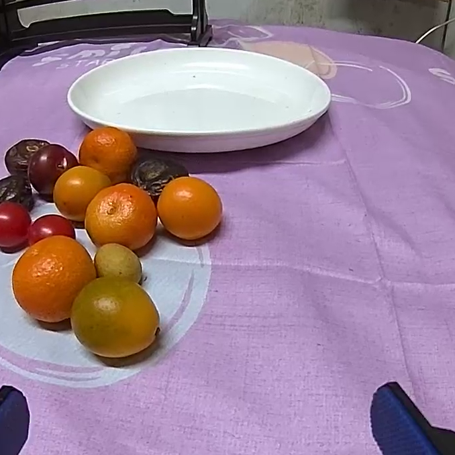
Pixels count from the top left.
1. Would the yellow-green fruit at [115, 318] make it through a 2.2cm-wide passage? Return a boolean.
false
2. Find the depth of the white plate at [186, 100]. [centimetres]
approximately 40.5cm
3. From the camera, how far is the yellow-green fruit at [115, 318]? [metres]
approximately 0.178m
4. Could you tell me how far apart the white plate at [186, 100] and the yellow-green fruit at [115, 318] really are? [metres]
approximately 0.302m
